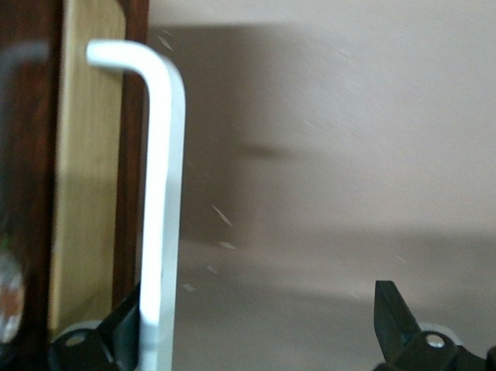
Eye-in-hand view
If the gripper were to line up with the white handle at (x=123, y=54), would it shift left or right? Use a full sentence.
The lateral correction needed for the white handle at (x=123, y=54) is to the left.
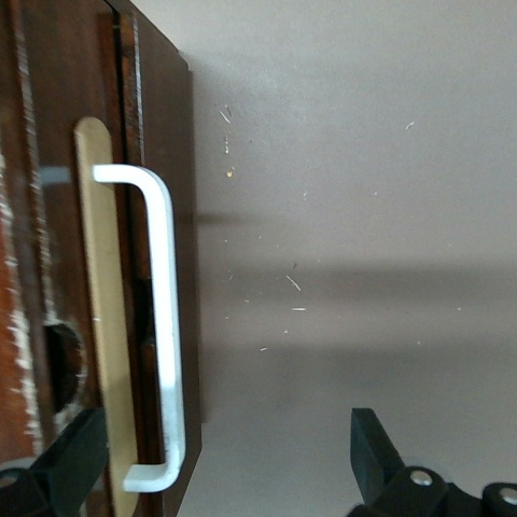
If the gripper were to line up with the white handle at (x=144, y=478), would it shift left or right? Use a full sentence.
The lateral correction needed for the white handle at (x=144, y=478) is to the left.
